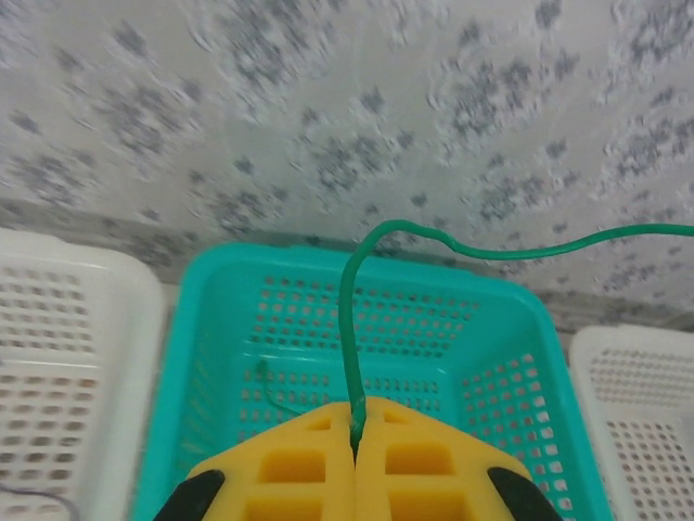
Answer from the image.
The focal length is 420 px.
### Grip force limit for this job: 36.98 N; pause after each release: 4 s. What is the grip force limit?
36.98 N

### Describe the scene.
A yellow gripper pinches a green cord above a teal plastic basket with rows of holes. White baskets sit on either side of it. Behind them is a pale surface with a grey floral pattern.

### Which is nearer in depth, point (85,81) or point (407,368)?
Point (85,81)

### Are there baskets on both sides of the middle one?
Yes, there is a white basket on each side of it.

### The teal basket at (511,347) — depth?
32.8 centimeters

### Camera-to-point (410,418) range?
8.0 centimeters

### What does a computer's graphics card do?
It processes images and video so they can be shown on a screen.

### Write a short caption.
A yellow gripper holds a green cord over a row of plastic baskets.

